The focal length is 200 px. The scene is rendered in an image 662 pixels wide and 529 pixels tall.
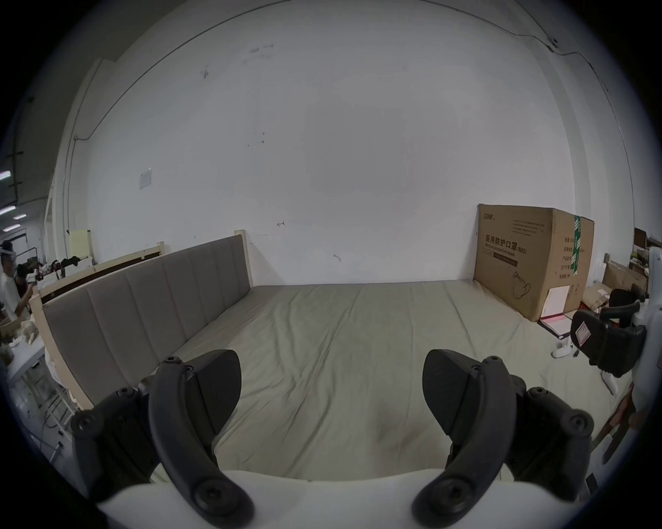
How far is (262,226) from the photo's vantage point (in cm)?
116.2

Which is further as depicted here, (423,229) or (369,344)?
(423,229)

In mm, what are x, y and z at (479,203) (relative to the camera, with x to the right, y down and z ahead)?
(945, -394, 977)

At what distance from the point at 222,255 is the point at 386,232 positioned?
914 mm

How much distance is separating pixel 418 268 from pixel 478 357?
2.408 ft

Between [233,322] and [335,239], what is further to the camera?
[335,239]

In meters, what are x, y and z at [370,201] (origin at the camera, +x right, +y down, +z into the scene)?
(0.225, -0.361, 1.063)

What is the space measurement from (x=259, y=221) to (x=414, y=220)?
941 mm

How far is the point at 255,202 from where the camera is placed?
3.698ft

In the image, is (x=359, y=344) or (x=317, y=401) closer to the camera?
(x=317, y=401)

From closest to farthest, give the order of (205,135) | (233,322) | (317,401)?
(317,401)
(233,322)
(205,135)

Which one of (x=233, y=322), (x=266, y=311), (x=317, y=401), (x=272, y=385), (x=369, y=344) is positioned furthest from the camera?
(x=266, y=311)

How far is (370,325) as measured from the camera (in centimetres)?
72.5

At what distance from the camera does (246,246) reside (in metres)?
1.203

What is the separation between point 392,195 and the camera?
3.413 feet

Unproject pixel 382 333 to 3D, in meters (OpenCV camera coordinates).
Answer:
(0.185, 0.244, 0.664)

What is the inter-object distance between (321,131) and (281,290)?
38.46 inches

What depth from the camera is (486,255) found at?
0.948 meters

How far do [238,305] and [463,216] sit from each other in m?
1.415

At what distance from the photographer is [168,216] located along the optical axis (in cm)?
121.2

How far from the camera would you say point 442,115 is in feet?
2.791

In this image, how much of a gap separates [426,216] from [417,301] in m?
0.511

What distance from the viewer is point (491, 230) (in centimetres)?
88.6
